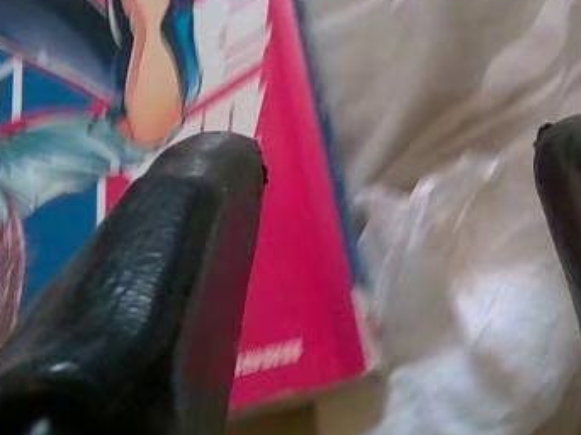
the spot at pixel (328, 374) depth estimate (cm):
12.0
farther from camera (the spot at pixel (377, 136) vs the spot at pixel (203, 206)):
spot at pixel (377, 136)
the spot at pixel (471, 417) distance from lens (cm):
11.7
